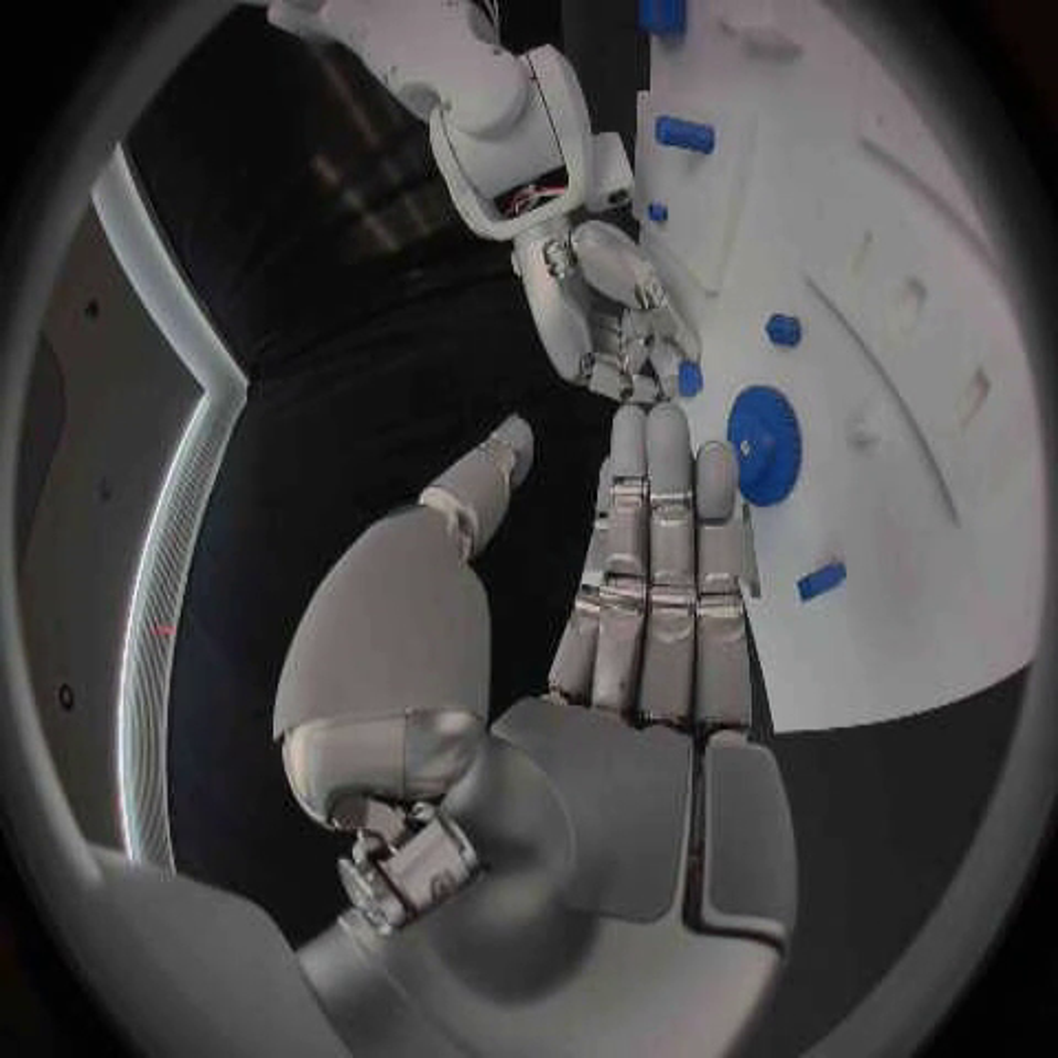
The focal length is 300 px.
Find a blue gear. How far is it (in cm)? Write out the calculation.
Pixel: (761, 424)
Edges: (752, 386), (779, 500)
Size in the image = sqrt((779 - 752)^2 + (500 - 386)^2) = 117 px
Actual size: about 5.7 cm
Distance = focal length * actual size / size in the image = 300 * 5.7 / 117 = 14.6 cm
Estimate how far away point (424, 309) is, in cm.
123.1
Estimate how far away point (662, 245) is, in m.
0.210
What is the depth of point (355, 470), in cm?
88.5
